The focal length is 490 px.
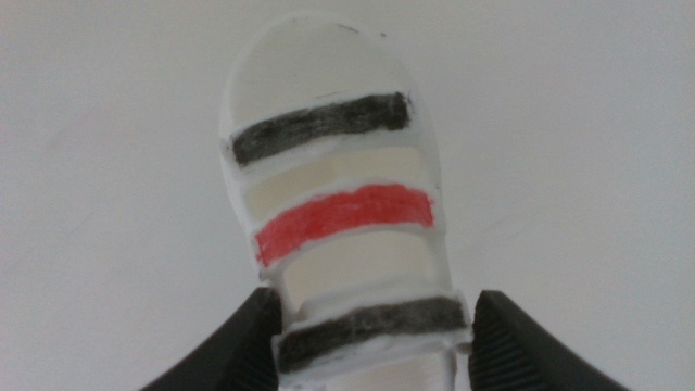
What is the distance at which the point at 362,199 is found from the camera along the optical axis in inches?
3.88

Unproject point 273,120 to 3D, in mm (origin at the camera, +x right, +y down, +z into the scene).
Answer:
(-14, -16, 102)

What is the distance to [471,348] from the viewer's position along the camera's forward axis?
0.374 ft

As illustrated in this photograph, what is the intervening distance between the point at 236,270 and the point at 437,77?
0.368 ft

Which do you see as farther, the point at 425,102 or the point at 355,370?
the point at 425,102

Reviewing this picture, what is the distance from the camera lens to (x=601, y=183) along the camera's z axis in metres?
0.19

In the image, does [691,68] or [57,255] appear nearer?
[691,68]

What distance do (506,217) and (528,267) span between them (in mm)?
21

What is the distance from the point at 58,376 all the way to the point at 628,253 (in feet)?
0.80

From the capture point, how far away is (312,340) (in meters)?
0.09

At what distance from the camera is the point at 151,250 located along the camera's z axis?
0.21 m

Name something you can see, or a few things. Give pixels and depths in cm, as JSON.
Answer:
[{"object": "white shoe", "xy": [337, 206], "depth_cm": 9.8}]

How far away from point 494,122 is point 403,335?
12.2cm

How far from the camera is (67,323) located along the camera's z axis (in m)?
0.21

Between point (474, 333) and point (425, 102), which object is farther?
point (425, 102)

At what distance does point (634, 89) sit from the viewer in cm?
18.2

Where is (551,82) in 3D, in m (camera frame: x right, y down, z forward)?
(0.079, -0.043, 0.185)

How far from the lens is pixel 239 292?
0.20 meters
